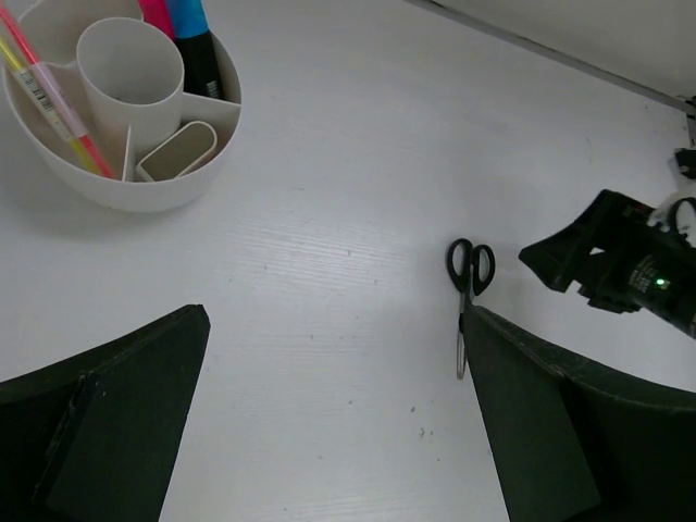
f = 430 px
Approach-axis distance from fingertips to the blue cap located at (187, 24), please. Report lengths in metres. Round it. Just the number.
0.24

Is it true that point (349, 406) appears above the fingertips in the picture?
no

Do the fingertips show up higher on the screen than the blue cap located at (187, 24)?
no

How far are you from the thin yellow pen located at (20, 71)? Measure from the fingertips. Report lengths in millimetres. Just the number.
270

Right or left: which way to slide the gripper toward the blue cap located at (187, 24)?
left

